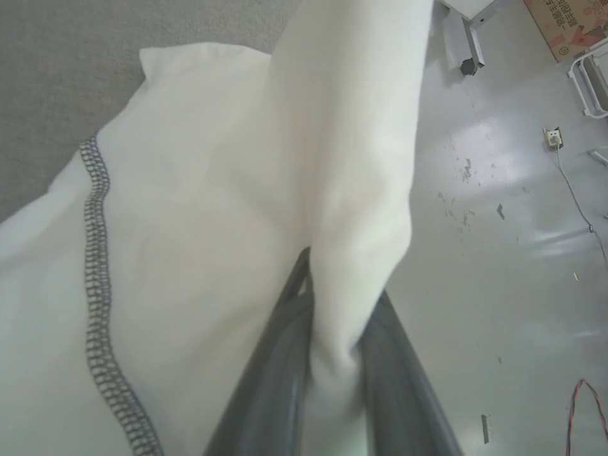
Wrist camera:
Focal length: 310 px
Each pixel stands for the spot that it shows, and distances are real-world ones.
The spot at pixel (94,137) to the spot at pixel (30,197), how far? 3.9 cm.
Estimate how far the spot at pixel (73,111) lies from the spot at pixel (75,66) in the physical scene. 2.6 cm.
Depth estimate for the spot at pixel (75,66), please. 16.0 cm.
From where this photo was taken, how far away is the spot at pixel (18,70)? 14.6 cm.
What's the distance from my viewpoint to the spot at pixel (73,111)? 15.5 cm.
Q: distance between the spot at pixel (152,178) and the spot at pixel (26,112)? 6.4 cm.
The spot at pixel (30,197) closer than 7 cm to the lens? No.
